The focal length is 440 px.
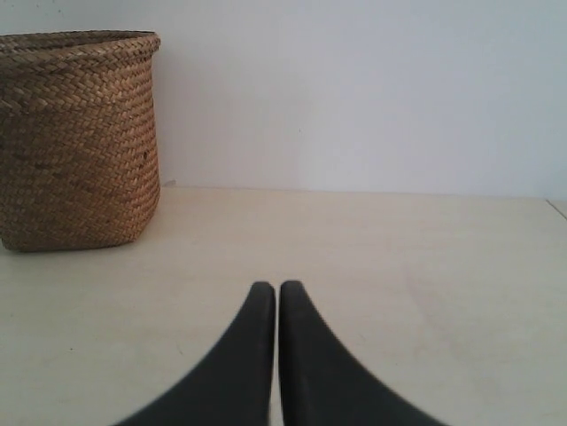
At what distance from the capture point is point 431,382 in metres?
0.36

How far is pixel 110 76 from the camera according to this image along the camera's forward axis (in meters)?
0.47

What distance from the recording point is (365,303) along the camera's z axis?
1.480 ft

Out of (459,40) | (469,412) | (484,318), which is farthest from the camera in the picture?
(459,40)

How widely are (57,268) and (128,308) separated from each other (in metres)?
0.12

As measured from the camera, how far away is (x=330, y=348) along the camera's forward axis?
8.2cm

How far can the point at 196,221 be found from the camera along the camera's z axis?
23.98 inches

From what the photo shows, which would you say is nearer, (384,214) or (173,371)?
(173,371)

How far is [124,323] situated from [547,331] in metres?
0.40

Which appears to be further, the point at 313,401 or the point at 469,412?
the point at 469,412

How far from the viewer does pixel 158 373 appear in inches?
14.46

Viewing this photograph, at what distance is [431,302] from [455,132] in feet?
0.96

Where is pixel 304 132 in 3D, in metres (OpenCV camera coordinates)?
(0.034, -0.090, 0.659)

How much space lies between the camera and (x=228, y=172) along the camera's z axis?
70.0cm

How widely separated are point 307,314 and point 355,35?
55.7 centimetres

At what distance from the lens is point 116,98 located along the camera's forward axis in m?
0.48

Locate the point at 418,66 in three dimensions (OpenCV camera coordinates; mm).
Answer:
(188, -173, 604)
